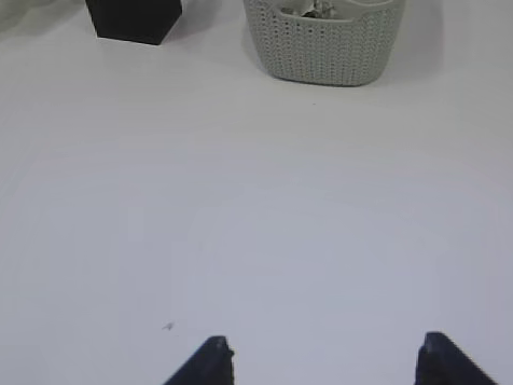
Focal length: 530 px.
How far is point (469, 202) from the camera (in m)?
0.438
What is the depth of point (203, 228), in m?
0.417
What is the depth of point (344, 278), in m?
0.389
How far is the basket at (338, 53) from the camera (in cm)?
50.7
